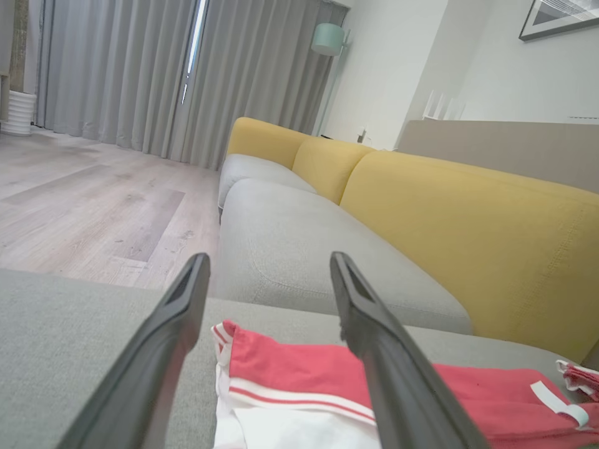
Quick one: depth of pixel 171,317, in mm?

approx. 72 millimetres

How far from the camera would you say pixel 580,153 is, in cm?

approx. 95.0 centimetres

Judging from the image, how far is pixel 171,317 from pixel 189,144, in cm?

approx. 362.8 centimetres

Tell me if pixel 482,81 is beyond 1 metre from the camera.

yes

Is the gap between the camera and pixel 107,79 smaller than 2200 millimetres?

no

